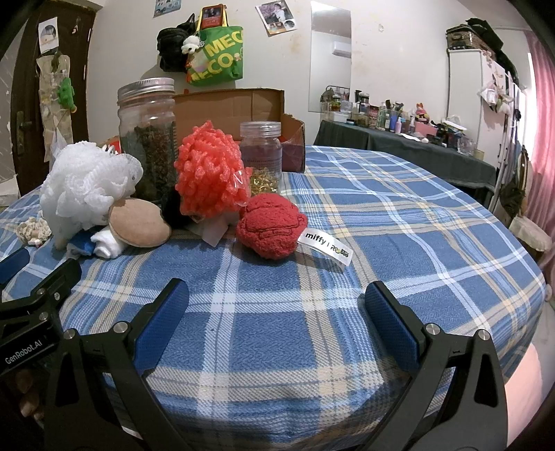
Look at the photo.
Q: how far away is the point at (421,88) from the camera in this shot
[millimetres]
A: About 1197 mm.
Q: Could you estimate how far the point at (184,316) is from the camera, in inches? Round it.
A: About 4 in from the camera.
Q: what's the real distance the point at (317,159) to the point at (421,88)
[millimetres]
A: Estimated: 1702 mm.
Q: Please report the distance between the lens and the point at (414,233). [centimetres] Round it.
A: The depth is 17 cm.
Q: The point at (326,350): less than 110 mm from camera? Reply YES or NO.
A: YES
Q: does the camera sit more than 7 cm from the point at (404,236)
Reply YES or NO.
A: YES
